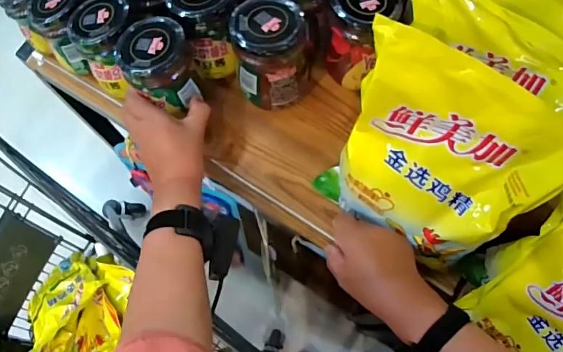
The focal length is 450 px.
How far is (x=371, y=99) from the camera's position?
407 millimetres

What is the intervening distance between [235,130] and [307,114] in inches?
4.07

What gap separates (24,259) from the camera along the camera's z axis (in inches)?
32.10

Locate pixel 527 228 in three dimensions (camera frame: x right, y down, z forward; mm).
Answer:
(279, 51, 452)

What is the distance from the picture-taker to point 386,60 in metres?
0.360

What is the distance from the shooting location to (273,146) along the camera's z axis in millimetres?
596

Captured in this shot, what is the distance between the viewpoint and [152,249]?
419mm

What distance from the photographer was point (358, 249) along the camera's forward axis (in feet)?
1.480

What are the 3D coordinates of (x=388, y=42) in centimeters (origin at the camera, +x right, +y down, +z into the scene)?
(8.6, -11.0, 34.6)

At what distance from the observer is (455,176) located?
415 mm

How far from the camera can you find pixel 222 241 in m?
0.482

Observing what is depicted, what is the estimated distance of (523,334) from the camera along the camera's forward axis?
0.384 meters

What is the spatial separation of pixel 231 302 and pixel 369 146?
1.103 meters

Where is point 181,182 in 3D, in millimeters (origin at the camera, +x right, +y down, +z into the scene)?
(-106, 6, 473)

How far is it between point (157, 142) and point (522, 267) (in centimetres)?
39.7

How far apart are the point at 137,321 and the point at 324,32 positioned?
42.5cm
